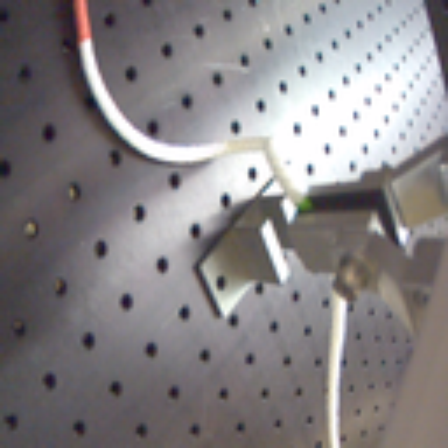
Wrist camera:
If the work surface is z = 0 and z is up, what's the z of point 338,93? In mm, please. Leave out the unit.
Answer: 0
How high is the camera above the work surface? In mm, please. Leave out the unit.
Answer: 177
